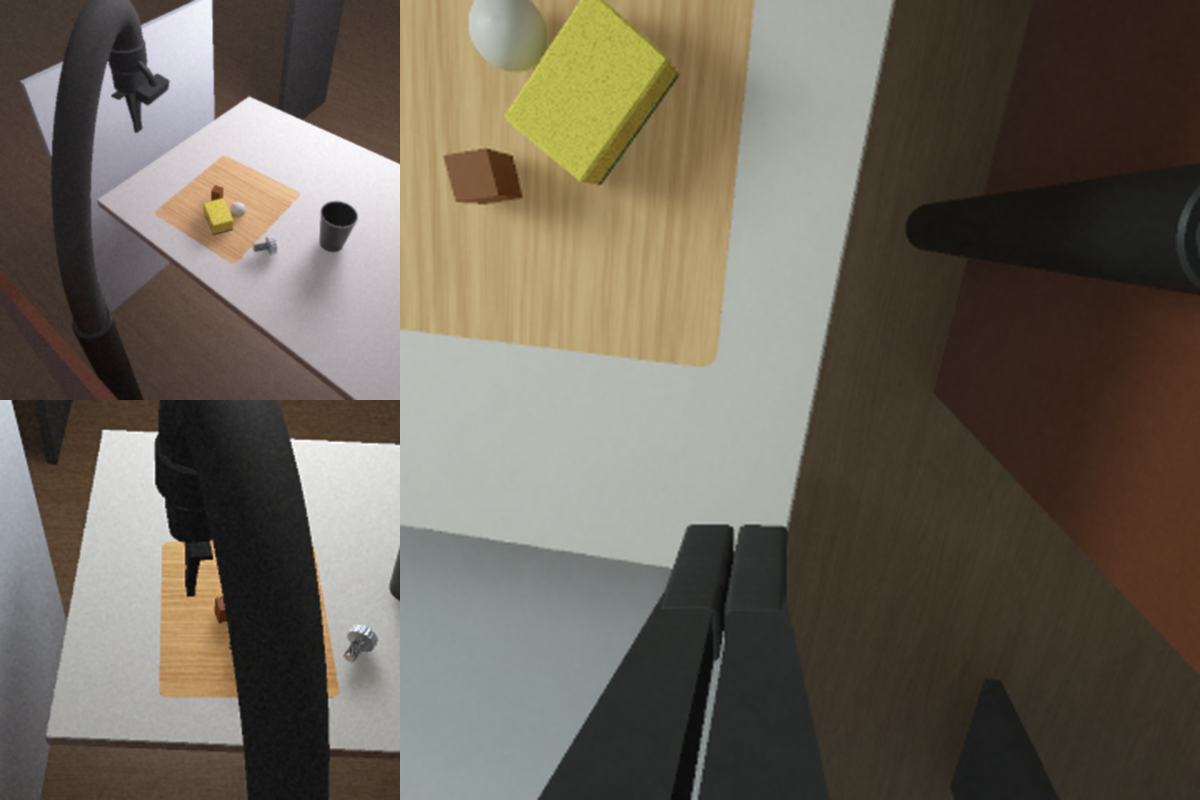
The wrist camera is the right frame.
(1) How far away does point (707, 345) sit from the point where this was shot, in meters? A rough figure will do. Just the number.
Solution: 0.44
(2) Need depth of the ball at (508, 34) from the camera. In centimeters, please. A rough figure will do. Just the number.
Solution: 34
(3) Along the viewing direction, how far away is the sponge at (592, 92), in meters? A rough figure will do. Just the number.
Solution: 0.35
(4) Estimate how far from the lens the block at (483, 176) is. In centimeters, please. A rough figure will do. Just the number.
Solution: 37
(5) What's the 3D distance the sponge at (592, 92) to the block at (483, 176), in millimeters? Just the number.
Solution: 83
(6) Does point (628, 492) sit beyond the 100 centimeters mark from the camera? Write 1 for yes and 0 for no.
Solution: 0
